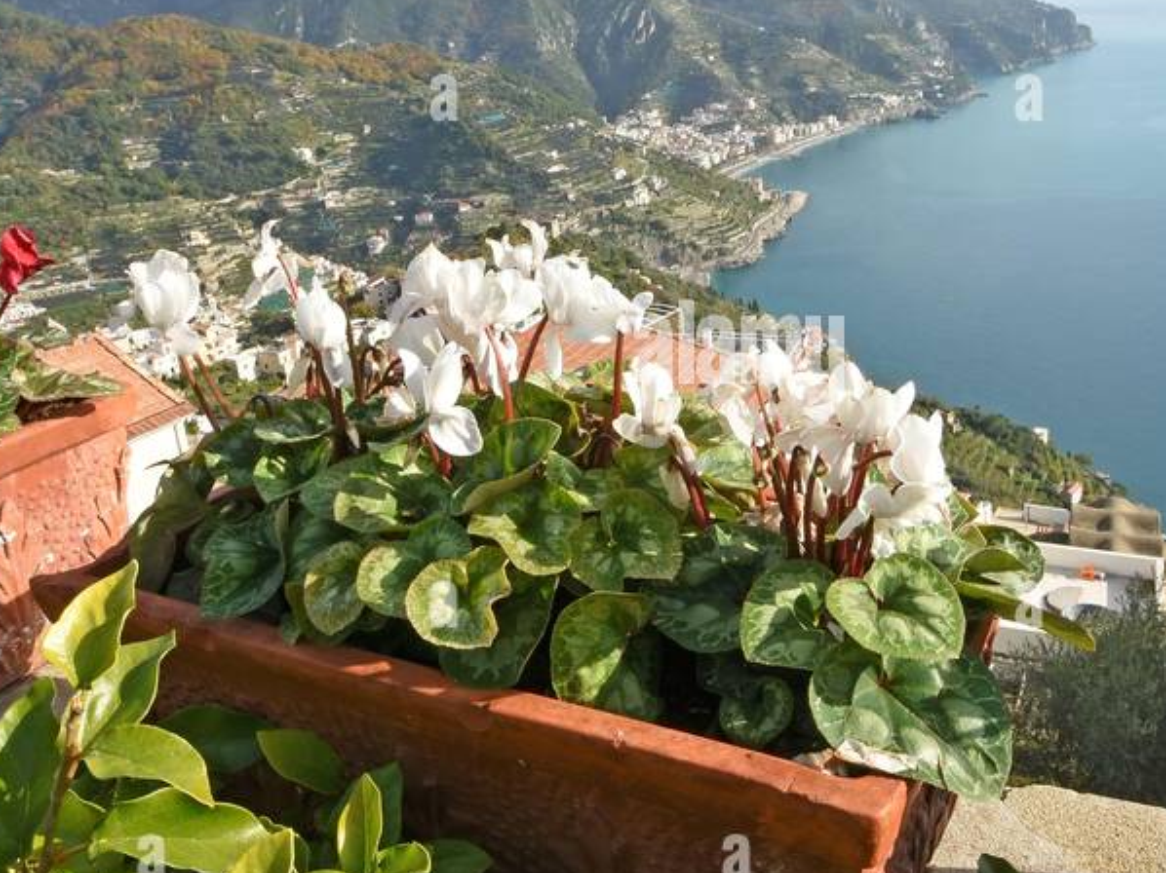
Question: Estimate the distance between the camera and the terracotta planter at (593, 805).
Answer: In this image, the depth of the terracotta planter at (593, 805) is roughly 81.4 cm.

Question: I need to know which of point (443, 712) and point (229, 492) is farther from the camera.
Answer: Of point (443, 712) and point (229, 492), the more remote from the camera is point (229, 492).

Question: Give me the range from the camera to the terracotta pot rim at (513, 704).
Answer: In this image, the depth of the terracotta pot rim at (513, 704) is roughly 80.9 cm.

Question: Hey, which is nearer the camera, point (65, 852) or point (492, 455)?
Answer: Of point (65, 852) and point (492, 455), the camera is closer to point (65, 852).

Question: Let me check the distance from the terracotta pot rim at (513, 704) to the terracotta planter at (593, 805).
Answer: The distance from the terracotta pot rim at (513, 704) to the terracotta planter at (593, 805) is 7.1 cm.

